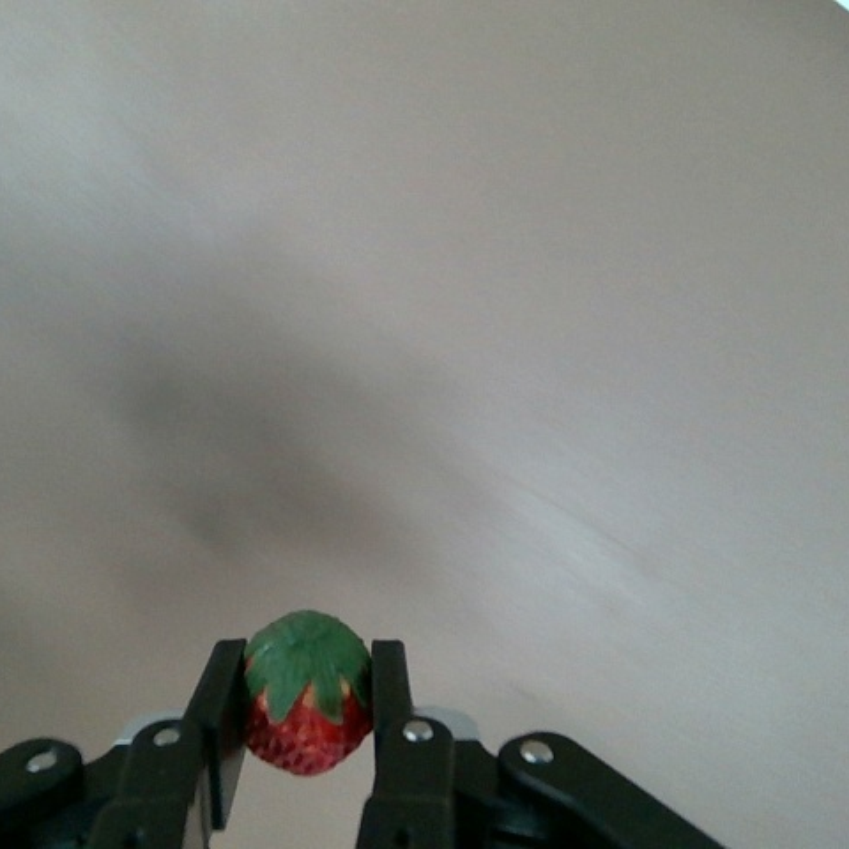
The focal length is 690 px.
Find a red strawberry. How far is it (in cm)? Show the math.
Pixel: (303, 711)
Opposite edges: (306, 610), (310, 775)
Size in pixels = √((310 - 306)² + (775 - 610)²) = 165 px
Actual size ≈ 3.3 cm
Depth = focal length × actual size / size in pixels = 690 × 3.3 / 165 = 13.8 cm
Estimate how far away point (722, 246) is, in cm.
25.5
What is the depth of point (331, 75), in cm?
26.9
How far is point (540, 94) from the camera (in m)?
0.261
